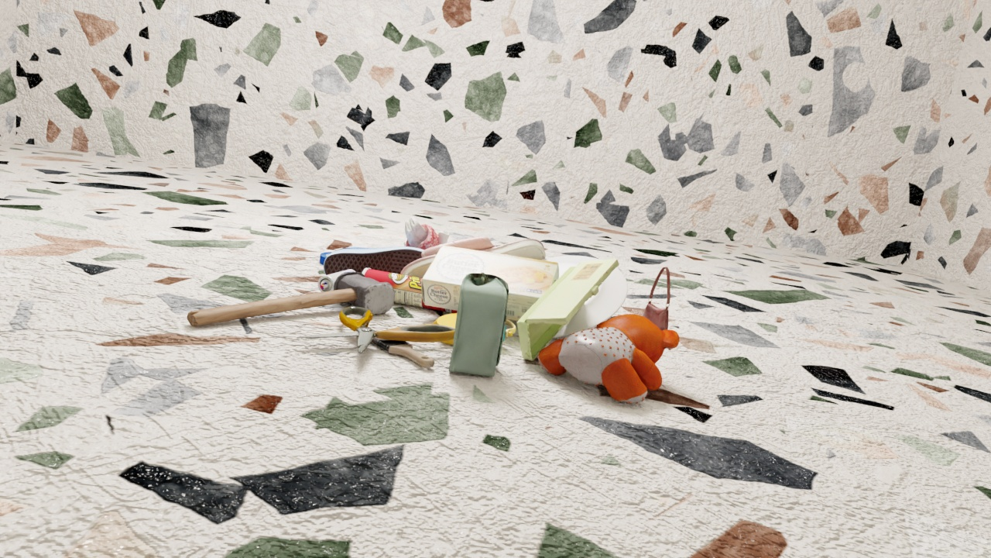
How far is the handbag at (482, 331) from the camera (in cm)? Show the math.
Edge pixels: (488, 274), (473, 375)
True size across the view ≈ 13.6 cm
Apparent size = √((488 - 473)² + (375 - 274)²) = 102 px
Focal length ≈ 710 px
Depth = focal length · true size / apparent size = 710 · 13.6 / 102 = 94.7 cm
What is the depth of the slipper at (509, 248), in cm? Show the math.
Edge pixels: (402, 268), (544, 247)
True size across the view ≈ 26.4 cm
Apparent size = √((544 - 402)² + (268 - 247)²) = 144 px
Depth = focal length · true size / apparent size = 710 · 26.4 / 144 = 130.2 cm
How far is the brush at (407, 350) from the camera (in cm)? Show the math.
Edge pixels: (373, 337), (434, 363)
True size across the view ≈ 9.1 cm
Apparent size = √((434 - 373)² + (363 - 337)²) = 66 px
Depth = focal length · true size / apparent size = 710 · 9.1 / 66 = 97.9 cm
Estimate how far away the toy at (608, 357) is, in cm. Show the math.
Edge pixels: (552, 341), (660, 385)
True size across the view ≈ 16.1 cm
Apparent size = √((660 - 552)² + (385 - 341)²) = 117 px
Depth = focal length · true size / apparent size = 710 · 16.1 / 117 = 97.7 cm
